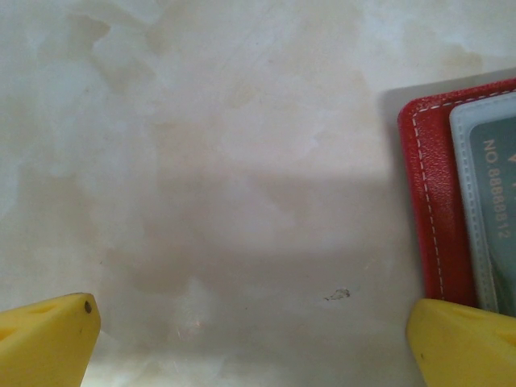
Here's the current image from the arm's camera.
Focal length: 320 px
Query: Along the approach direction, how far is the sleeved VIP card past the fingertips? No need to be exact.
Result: 1 centimetre
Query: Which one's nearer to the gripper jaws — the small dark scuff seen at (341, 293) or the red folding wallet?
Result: the small dark scuff
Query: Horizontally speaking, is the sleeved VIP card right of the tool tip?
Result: yep
